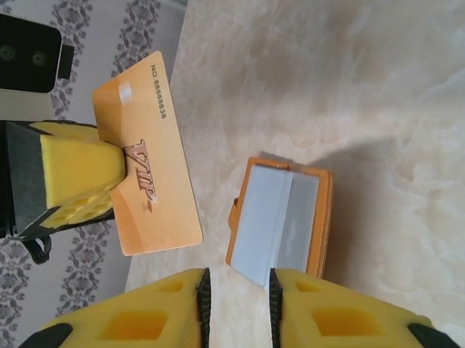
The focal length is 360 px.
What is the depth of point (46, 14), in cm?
69.7
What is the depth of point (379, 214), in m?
0.21
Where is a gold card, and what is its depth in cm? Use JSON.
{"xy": [154, 205], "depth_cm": 16.2}
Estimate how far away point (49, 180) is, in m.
0.17
